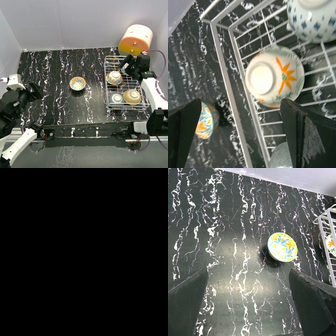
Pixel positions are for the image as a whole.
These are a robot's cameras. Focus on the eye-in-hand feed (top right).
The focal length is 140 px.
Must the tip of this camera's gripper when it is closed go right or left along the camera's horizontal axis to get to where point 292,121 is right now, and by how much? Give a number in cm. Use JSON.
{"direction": "right", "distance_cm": 4.6}

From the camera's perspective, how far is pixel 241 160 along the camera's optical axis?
1.360 ft

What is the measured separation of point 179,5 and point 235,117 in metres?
0.486

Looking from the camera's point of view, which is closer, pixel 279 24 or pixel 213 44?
pixel 279 24

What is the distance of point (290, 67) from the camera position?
229mm

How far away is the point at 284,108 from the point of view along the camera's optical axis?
0.136 metres

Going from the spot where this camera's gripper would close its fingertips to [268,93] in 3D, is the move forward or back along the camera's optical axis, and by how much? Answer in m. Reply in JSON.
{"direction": "forward", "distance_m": 0.081}

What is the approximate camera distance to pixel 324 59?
266 mm

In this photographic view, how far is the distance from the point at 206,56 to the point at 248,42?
0.605ft

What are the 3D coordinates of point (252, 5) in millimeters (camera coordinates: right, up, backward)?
(2, 199, -348)

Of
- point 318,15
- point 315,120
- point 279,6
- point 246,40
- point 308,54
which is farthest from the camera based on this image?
point 246,40

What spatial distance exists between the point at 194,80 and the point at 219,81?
150 mm

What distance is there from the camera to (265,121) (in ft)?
1.158

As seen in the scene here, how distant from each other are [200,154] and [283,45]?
20.61 inches

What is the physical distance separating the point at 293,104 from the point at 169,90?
698 mm

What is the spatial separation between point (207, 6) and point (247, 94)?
1.122 ft

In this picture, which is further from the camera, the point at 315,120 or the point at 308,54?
the point at 308,54

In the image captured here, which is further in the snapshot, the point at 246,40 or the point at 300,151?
the point at 246,40

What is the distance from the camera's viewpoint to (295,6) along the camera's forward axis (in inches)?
7.92

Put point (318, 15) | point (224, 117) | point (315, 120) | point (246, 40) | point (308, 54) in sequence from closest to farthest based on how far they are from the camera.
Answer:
point (315, 120)
point (318, 15)
point (308, 54)
point (246, 40)
point (224, 117)

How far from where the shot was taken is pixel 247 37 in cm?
36.5

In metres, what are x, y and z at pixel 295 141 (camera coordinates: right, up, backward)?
(0.034, -0.045, -0.108)

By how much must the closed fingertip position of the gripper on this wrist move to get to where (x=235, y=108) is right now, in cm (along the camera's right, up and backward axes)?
(-2.0, -3.0, -12.4)

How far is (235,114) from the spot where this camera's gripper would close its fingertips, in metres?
0.129

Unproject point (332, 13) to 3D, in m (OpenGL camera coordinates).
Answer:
(0.103, 0.090, -0.177)

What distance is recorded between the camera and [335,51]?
253 millimetres

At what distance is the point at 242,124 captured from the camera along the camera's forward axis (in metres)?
0.400
